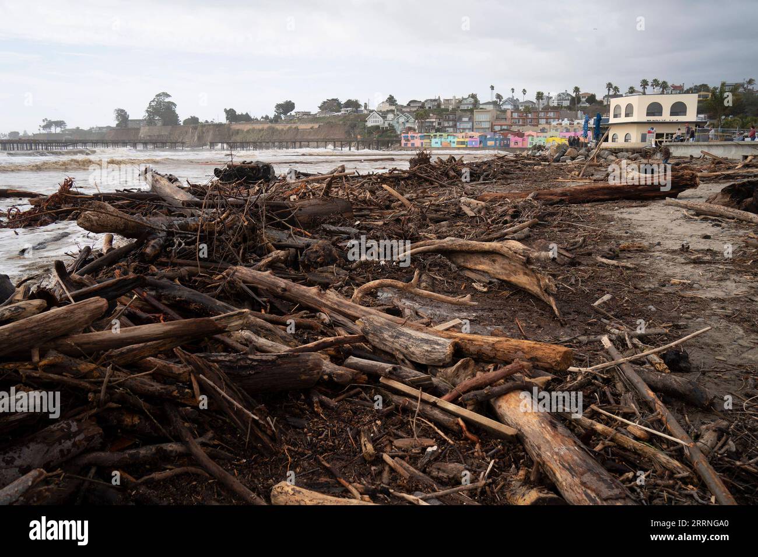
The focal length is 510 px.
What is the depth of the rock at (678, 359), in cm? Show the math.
Edge pixels: (661, 357), (689, 357)
Real size ≈ 28.2 cm
Apparent size = 689 − 661 = 28 px
Depth = focal length × real size ÷ apparent size = 510 × 28.2 ÷ 28 = 513.6 cm
